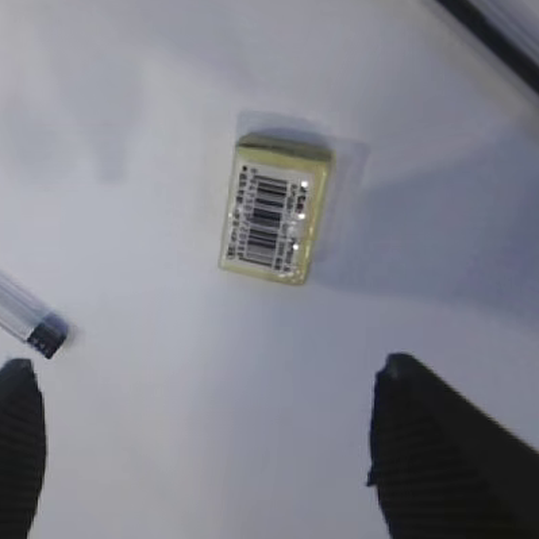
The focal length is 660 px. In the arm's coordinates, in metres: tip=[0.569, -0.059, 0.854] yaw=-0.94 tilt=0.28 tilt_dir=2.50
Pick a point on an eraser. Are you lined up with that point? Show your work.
Eraser: pixel (272, 215)
Going straight down, the gripper lands at: (249, 255)
Error right in the picture ≈ 0.005 m
Error up in the picture ≈ 0.011 m
Picture right, in the arm's axes = (cos(yaw), sin(yaw)) = (cos(-0.94), sin(-0.94)) = (0.590, -0.808)
Picture up, in the arm's axes = (-sin(yaw), cos(yaw)) = (0.808, 0.590)
Move = error right * picture right + error up * picture up = 0.005 * (0.590, -0.808) + 0.011 * (0.808, 0.590) = (0.012, 0.002) m
New position = tip + move = (0.569, -0.059) + (0.012, 0.002) = (0.581, -0.057) m
Distance to move = sqrt(0.012^2 + 0.002^2) = 0.012 m
Lined up (within 0.02 m)? 0.012 < 0.02, so yes
